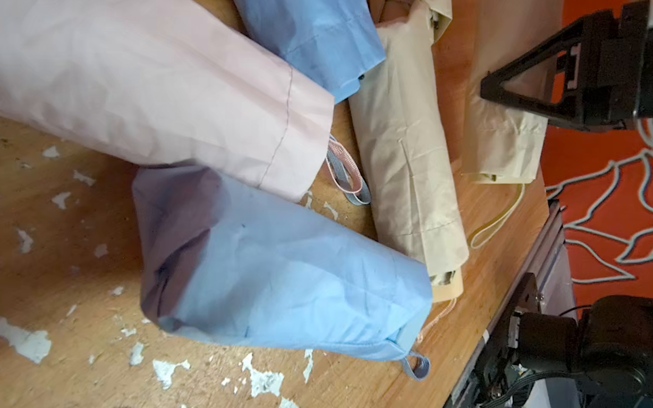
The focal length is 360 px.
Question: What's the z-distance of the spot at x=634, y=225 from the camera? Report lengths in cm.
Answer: 59.8 cm.

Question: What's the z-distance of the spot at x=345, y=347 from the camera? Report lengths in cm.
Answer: 17.8 cm.

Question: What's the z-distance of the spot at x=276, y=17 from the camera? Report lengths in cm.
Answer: 17.6 cm.

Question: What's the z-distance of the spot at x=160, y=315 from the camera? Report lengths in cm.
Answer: 11.0 cm.

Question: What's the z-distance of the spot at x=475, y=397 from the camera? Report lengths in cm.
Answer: 37.9 cm.

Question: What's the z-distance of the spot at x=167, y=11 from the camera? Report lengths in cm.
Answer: 12.5 cm.

